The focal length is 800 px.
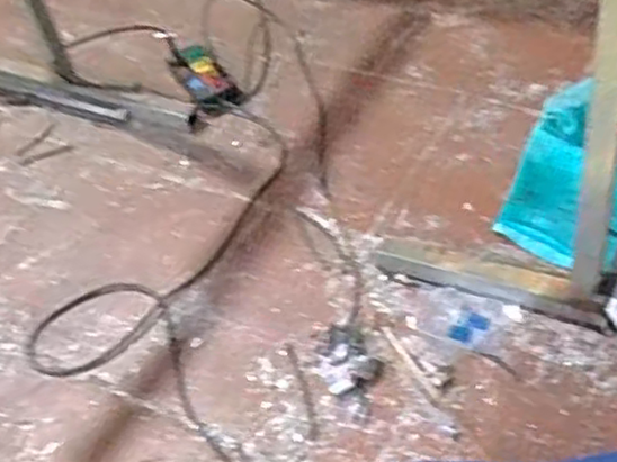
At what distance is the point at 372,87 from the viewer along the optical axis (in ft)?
5.282

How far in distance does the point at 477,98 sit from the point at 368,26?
33.8 cm

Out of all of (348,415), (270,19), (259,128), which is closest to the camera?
(348,415)

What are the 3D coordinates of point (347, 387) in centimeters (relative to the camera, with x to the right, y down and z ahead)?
(5.6, 21.9, 112.5)

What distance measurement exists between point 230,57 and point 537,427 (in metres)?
1.005

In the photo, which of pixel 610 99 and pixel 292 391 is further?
pixel 292 391

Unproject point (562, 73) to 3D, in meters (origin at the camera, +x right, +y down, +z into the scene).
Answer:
(0.501, -0.312, 1.543)

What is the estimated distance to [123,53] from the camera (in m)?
1.839

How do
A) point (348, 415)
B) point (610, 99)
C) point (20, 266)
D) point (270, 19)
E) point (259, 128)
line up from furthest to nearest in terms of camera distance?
1. point (270, 19)
2. point (259, 128)
3. point (20, 266)
4. point (348, 415)
5. point (610, 99)

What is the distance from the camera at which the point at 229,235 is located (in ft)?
4.594

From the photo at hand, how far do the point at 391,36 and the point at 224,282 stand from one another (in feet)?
2.293

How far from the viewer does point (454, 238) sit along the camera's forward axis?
128.6 cm

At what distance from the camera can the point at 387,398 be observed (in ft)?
3.615

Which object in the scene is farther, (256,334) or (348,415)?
(256,334)

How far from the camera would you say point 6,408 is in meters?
1.223

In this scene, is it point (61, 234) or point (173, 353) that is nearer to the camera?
point (173, 353)

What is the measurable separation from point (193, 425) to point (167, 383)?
0.087 m

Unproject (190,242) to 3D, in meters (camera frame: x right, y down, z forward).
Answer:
(-0.196, 0.019, 1.399)

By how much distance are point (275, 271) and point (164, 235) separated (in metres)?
0.229

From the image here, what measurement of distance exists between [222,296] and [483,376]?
1.450 ft

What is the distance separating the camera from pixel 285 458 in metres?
1.078

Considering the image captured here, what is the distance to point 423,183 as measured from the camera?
1.390 meters

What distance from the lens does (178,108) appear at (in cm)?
162.6
